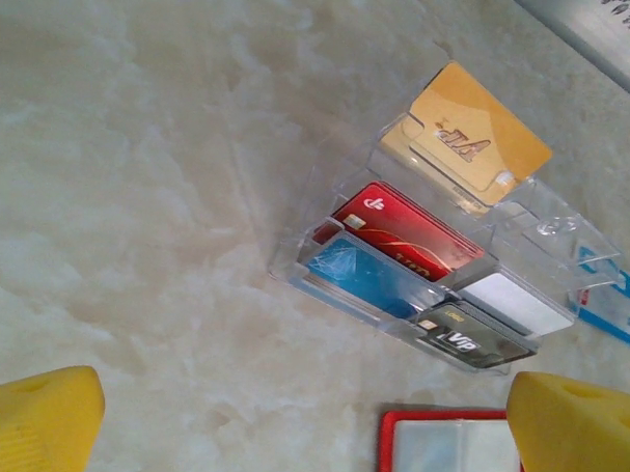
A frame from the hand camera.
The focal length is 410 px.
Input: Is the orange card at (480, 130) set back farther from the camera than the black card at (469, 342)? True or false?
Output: false
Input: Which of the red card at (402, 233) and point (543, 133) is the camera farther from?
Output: point (543, 133)
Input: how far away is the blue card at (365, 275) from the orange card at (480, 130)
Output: 102 mm
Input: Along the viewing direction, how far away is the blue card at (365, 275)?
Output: 246 mm
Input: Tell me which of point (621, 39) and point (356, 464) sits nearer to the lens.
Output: point (356, 464)
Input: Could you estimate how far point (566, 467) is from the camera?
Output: 76 mm
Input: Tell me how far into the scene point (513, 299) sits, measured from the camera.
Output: 271 mm
